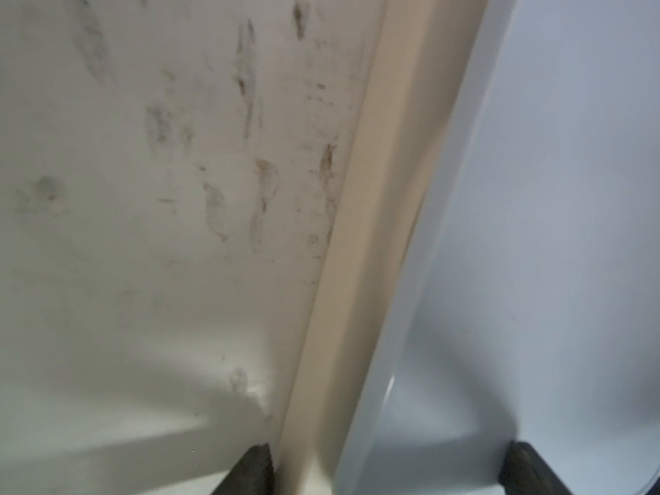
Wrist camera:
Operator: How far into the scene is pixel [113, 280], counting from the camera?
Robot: 83 millimetres
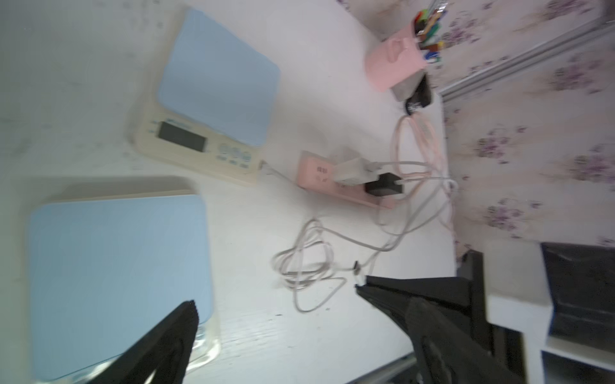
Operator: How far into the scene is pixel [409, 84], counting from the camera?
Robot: 554 millimetres
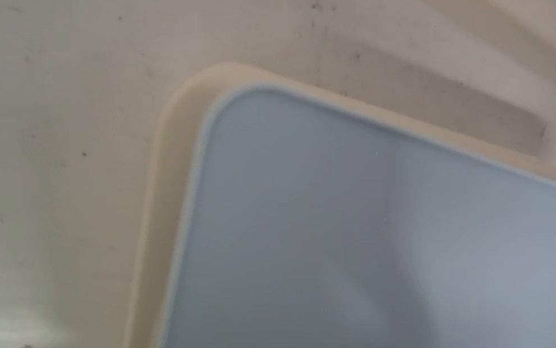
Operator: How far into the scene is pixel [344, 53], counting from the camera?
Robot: 114 millimetres
